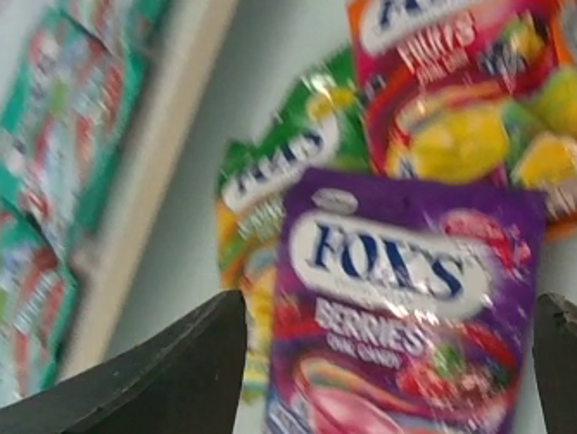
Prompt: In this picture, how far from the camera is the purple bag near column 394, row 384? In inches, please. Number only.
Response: 10.6

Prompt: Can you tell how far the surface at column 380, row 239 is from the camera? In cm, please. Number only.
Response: 27.5

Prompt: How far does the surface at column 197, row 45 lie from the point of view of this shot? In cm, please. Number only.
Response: 38.1

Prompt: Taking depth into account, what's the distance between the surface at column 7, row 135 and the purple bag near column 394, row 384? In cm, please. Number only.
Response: 37.2

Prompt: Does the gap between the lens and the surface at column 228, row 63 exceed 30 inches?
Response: No.

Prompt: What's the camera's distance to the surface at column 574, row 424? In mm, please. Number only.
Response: 109

